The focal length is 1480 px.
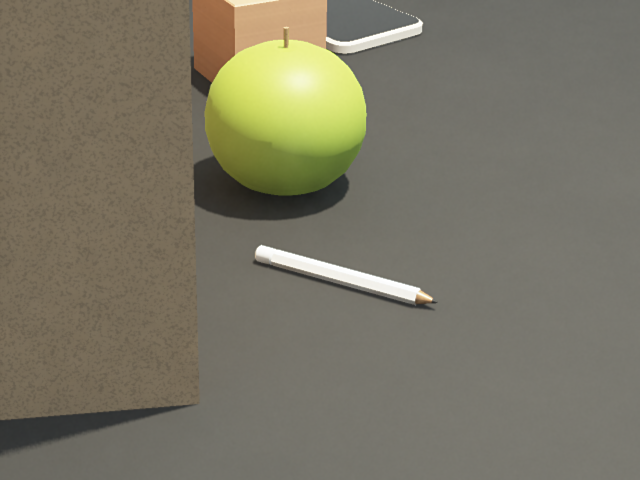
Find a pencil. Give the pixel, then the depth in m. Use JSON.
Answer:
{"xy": [342, 276], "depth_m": 0.657}

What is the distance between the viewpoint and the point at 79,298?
54.6 centimetres

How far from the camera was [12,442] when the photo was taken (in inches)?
21.76

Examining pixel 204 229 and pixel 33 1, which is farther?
pixel 204 229

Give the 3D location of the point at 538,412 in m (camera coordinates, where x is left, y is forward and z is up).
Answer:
(-0.085, 0.576, -0.067)

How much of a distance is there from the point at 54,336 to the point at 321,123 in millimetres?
198

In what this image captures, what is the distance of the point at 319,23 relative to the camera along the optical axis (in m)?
0.84

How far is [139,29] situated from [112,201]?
0.07m

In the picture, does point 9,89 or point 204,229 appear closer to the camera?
point 9,89

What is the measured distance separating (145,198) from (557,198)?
0.28 m

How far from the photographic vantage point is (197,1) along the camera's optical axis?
2.820 feet

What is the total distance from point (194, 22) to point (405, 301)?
0.29 m

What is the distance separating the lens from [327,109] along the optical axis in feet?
2.29

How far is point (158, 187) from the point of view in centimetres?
53.1

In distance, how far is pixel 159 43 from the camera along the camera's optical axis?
1.657ft

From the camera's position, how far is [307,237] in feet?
2.30

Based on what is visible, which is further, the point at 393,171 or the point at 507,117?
the point at 507,117

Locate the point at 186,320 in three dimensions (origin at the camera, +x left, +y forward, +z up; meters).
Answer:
(0.050, 0.558, -0.030)
